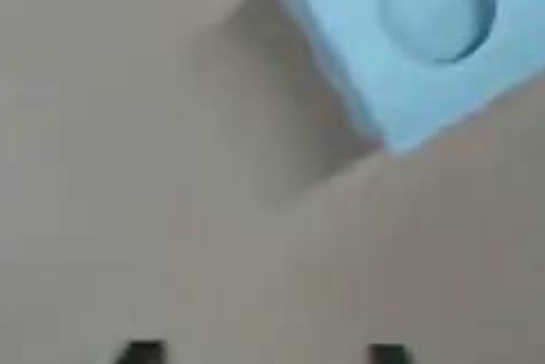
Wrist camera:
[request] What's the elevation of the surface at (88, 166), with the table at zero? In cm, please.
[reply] Roughly 0.0 cm
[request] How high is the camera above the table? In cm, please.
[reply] Roughly 42.4 cm
